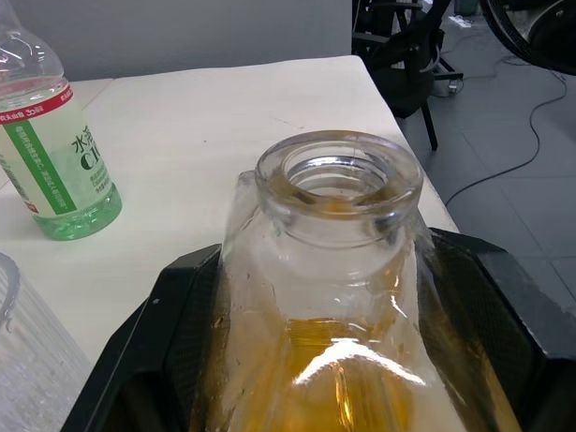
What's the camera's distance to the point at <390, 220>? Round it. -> About 8 centimeters from the camera.
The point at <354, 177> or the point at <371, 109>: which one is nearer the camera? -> Looks like the point at <354, 177>.
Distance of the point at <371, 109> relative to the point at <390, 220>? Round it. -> Straight line: 36 centimeters.
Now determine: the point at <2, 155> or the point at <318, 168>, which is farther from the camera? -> The point at <2, 155> is farther.
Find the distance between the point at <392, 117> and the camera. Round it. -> 39 centimeters from the camera.
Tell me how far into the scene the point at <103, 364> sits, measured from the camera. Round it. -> 6 centimeters.
